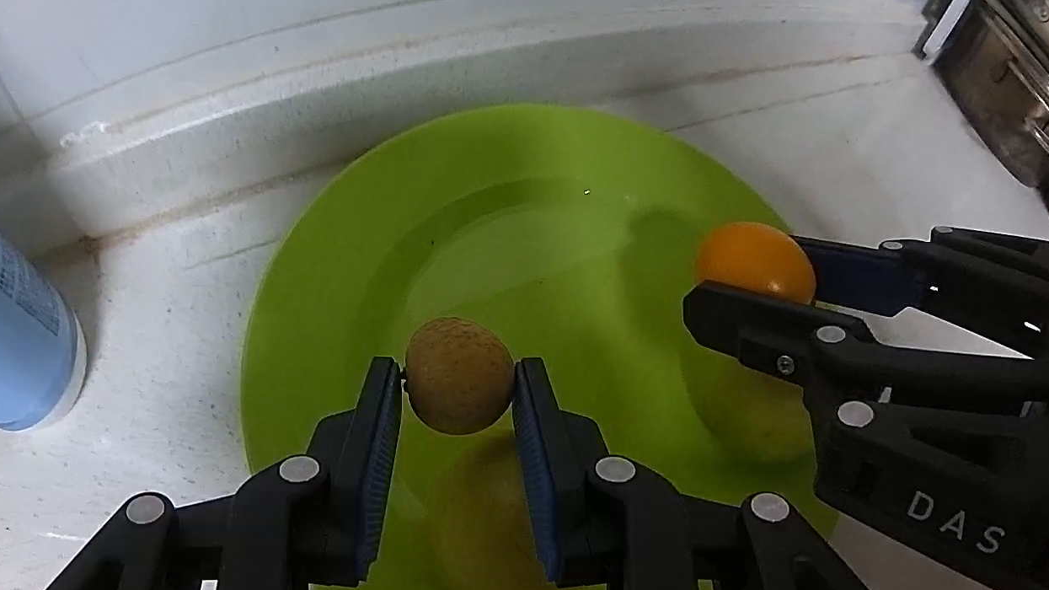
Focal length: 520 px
object width the longan ... 24 millimeters
the plate located at (328, 276) to the longan located at (460, 375) straight line ... 75 millimeters
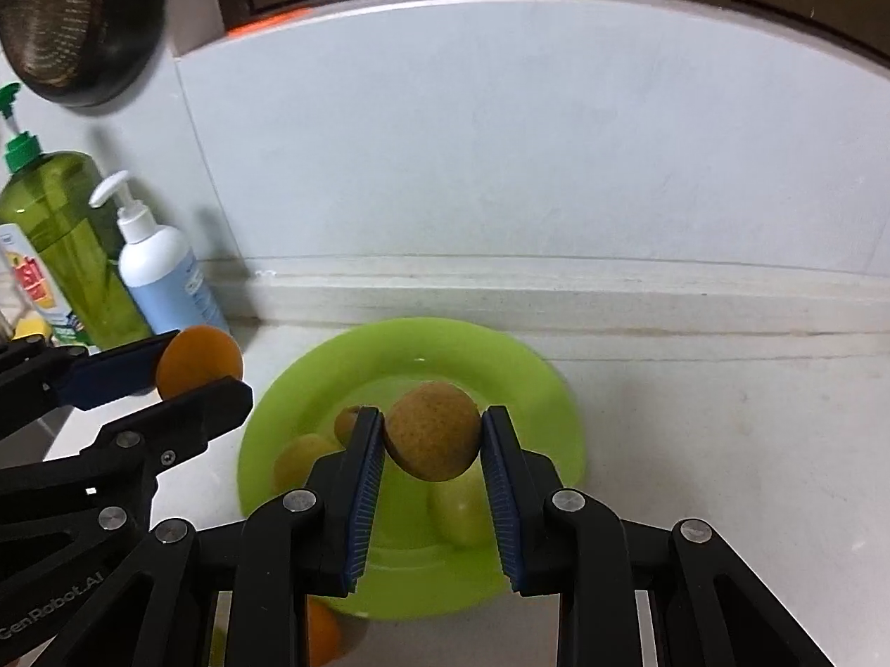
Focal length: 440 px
object width the brown pear ... 25 millimeters
the brown pear located at (433, 438) to the green dish soap bottle located at (60, 247) straight line ... 308 millimeters
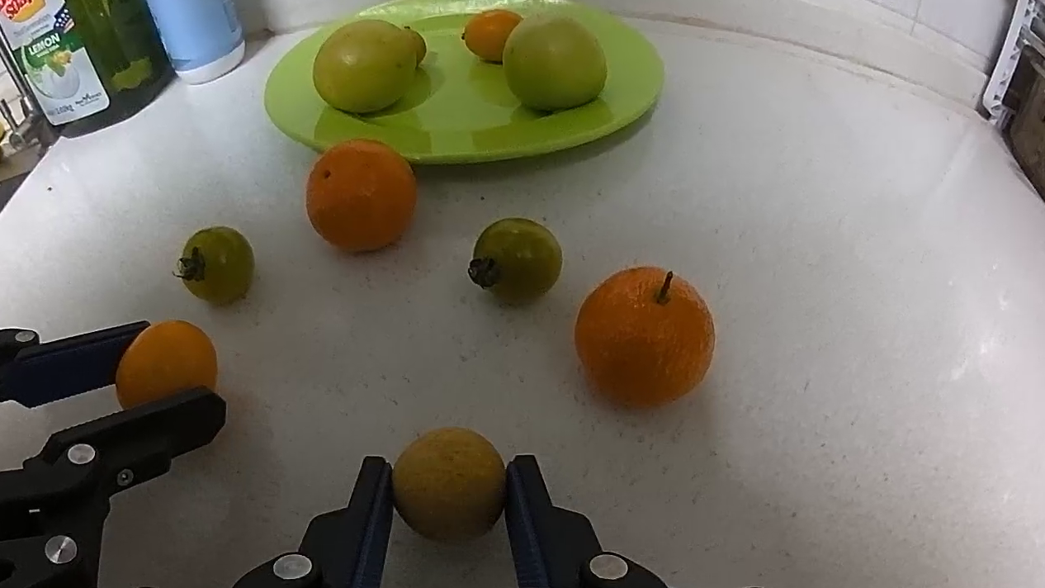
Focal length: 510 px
object width the small yellow-brown fruit ... 25 millimeters
